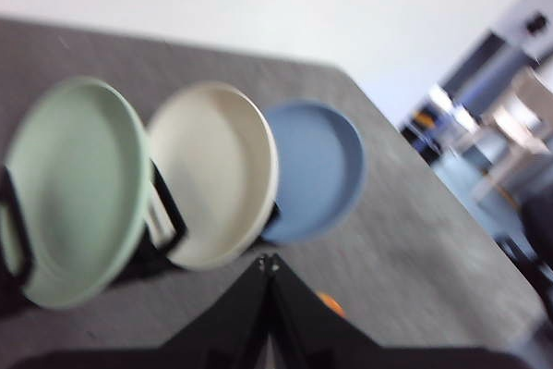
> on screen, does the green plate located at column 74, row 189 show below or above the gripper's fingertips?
above
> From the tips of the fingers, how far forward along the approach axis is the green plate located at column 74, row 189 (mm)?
259 millimeters
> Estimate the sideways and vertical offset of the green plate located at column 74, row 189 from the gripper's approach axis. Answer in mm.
left 181 millimeters, down 70 millimeters
